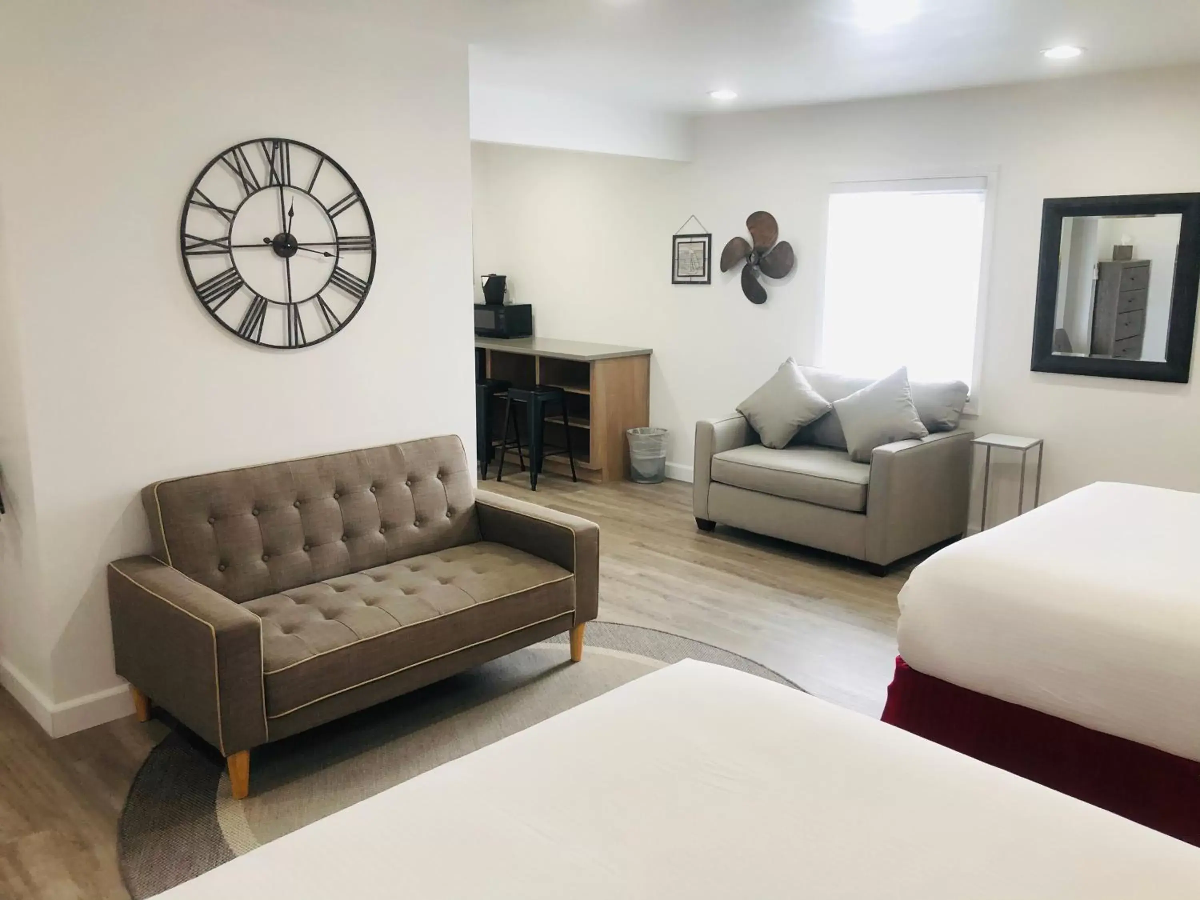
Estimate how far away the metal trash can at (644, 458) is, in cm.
651.2
